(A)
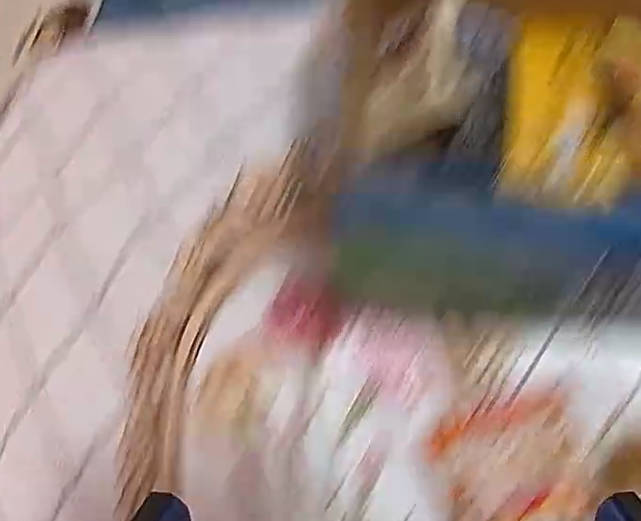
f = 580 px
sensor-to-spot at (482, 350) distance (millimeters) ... 277
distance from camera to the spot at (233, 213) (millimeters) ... 320
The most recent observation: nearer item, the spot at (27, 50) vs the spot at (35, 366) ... spot at (35, 366)
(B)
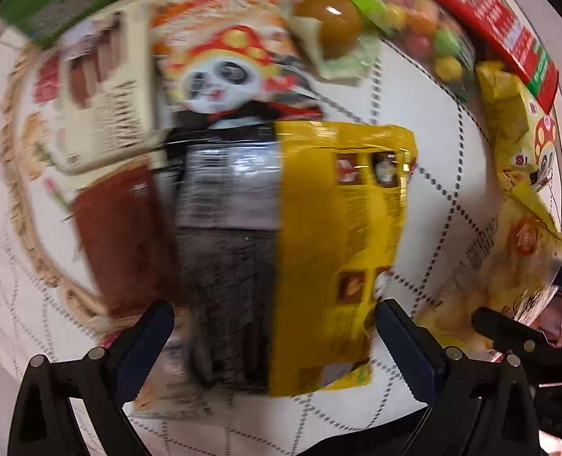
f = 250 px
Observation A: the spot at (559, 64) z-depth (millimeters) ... 320
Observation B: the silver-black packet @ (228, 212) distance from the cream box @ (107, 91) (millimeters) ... 101
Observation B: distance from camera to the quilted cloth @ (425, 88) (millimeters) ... 103
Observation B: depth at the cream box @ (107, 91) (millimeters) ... 97
